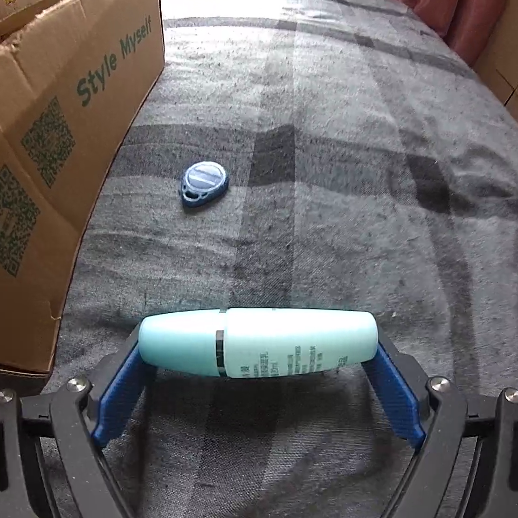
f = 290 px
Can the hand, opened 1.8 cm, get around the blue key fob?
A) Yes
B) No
B
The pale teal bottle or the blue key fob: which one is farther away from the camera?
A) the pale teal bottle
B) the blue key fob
B
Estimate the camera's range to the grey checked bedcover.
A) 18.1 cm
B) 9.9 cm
A
